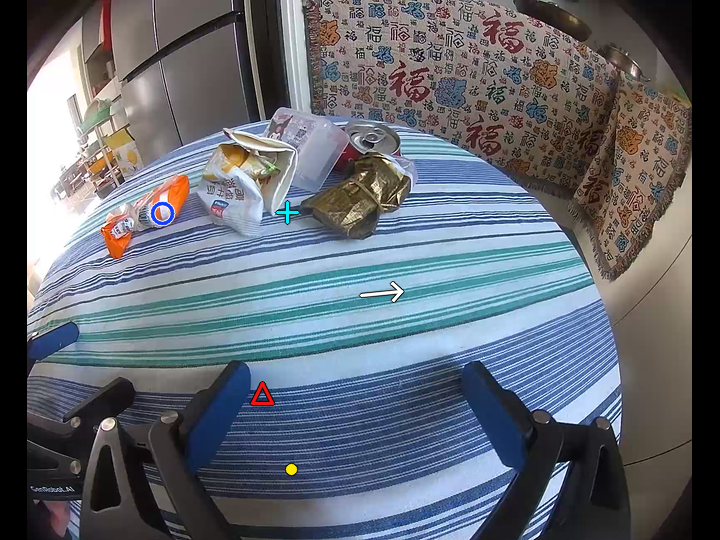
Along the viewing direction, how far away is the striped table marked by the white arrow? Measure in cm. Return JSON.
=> {"value_cm": 13.5}
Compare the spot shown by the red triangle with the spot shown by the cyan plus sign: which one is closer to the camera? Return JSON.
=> {"value": "spot shown by the red triangle"}
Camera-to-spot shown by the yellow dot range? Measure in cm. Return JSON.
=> {"value_cm": 8.2}
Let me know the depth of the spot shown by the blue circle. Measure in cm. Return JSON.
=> {"value_cm": 16.0}
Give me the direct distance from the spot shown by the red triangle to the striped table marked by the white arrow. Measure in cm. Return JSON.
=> {"value_cm": 8.7}
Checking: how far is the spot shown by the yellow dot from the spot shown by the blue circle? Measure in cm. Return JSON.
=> {"value_cm": 20.5}
